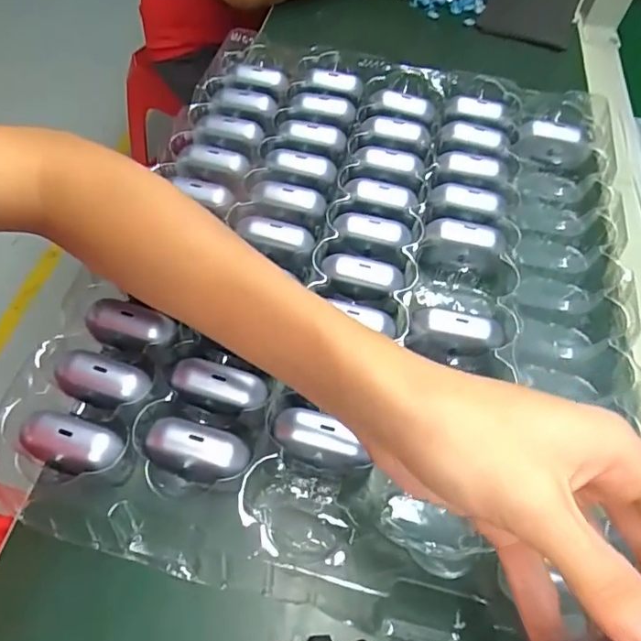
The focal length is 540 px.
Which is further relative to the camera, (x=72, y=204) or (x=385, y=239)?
(x=385, y=239)

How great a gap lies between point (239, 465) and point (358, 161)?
256 mm

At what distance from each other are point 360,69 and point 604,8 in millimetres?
325

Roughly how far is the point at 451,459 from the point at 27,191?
0.24 m

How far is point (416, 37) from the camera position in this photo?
2.058ft

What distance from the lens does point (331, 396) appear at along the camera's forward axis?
0.23 m

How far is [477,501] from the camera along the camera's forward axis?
19.2 centimetres

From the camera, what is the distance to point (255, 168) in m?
0.41

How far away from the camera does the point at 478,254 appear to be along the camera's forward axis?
39.4 centimetres

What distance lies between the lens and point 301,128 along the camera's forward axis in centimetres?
44.6

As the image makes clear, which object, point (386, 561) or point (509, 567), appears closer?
point (509, 567)

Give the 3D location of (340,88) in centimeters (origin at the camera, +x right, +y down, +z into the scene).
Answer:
(1.8, -21.0, 47.9)

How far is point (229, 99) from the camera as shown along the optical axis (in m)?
0.46

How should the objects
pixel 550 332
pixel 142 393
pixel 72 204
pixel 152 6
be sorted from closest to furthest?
pixel 72 204, pixel 142 393, pixel 550 332, pixel 152 6

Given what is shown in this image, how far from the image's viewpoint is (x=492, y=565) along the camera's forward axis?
298 mm

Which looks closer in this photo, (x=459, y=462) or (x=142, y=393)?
(x=459, y=462)

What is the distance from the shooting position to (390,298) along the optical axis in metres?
0.35

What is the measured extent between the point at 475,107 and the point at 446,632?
0.40 metres

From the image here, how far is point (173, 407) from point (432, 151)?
11.34 inches

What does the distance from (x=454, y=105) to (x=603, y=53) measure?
0.860 feet

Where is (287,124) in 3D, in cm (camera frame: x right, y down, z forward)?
(-2.8, -16.4, 44.5)

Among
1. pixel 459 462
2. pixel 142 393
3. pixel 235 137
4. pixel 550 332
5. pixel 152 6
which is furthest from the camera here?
pixel 152 6

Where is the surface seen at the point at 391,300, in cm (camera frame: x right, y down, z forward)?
(4.6, -1.3, 35.5)
